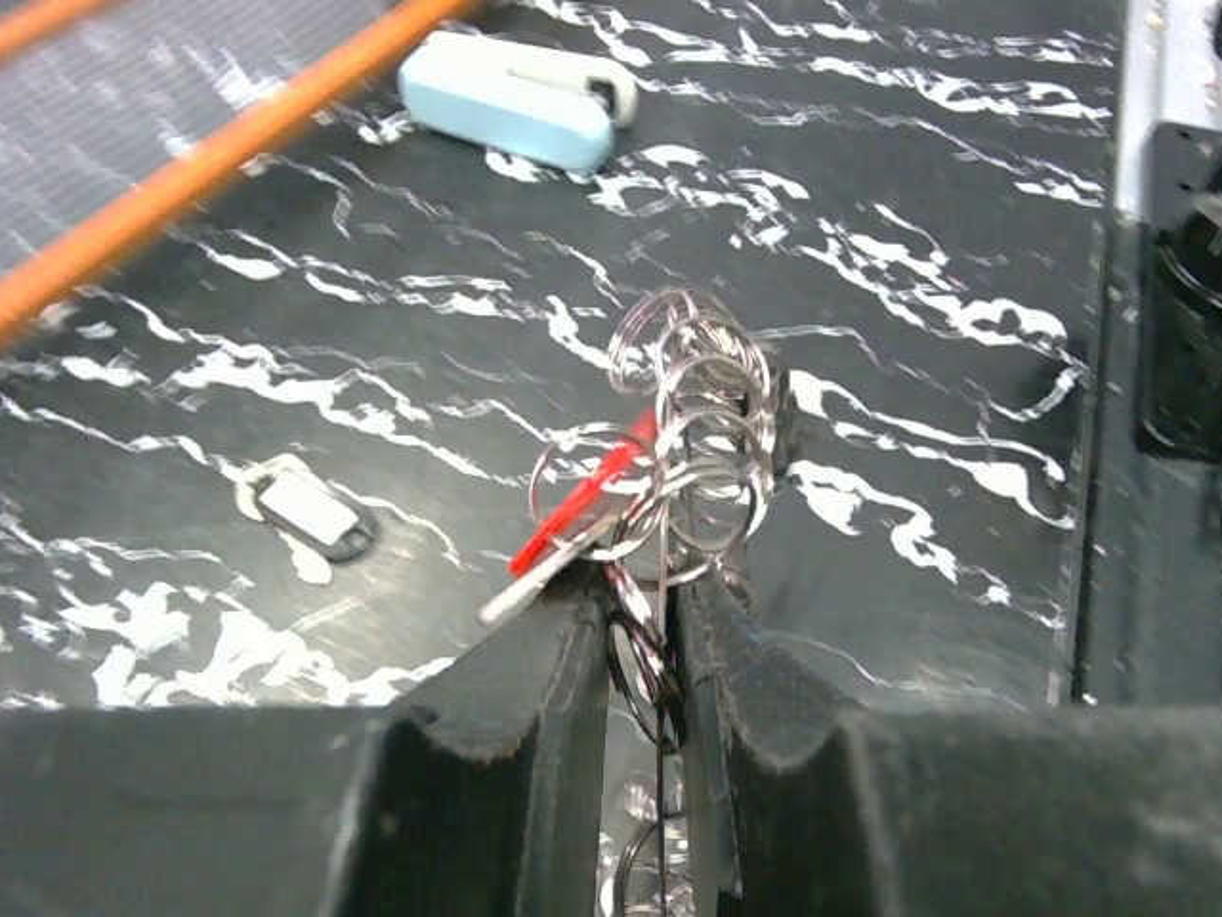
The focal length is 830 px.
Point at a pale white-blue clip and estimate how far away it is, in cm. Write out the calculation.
Pixel: (526, 100)
Edge pixels: (400, 77), (628, 122)
Size in pixels = √((628 − 400)² + (122 − 77)²) = 232 px
Real size ≈ 10.8 cm
Distance from the camera = focal length × real size ÷ size in pixels = 830 × 10.8 ÷ 232 = 38.6 cm
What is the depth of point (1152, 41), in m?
0.446
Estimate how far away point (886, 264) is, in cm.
34.9
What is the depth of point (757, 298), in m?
0.338
